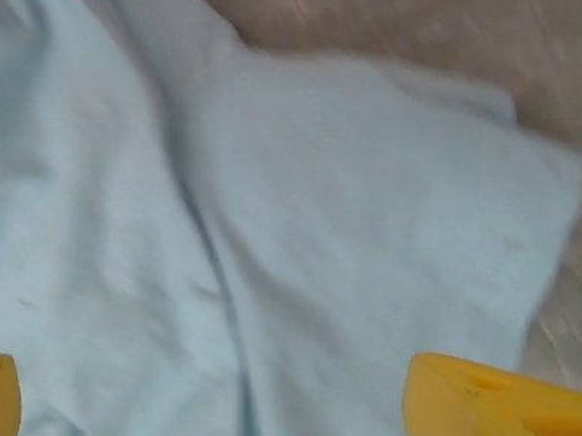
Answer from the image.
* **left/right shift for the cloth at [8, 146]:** 7 cm to the left
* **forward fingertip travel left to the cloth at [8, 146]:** 10 cm
